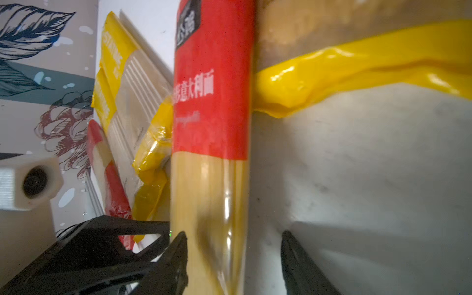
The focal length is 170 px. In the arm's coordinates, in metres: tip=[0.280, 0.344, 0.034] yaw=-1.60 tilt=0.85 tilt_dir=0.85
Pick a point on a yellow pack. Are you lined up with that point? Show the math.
Yellow pack: pixel (102, 97)
Going straight down, the gripper lands at: (233, 239)
Offset right in the picture ≈ -0.286 m
Offset up in the picture ≈ 0.133 m
Picture right, in the arm's axes = (cos(yaw), sin(yaw)) = (cos(-1.60), sin(-1.60)) = (-0.029, -1.000)
Picture up, in the arm's axes = (-sin(yaw), cos(yaw)) = (1.000, -0.029)
Move = offset right · picture right + offset up · picture up = -0.286 · (-0.029, -1.000) + 0.133 · (1.000, -0.029) = (0.141, 0.282) m
Target = tip + move = (0.280, 0.344) + (0.141, 0.282) = (0.421, 0.626) m
Distance to move = √(0.141² + 0.282²) = 0.315 m
Lined up (within 0.02 m)? 0.315 ≥ 0.02, so no
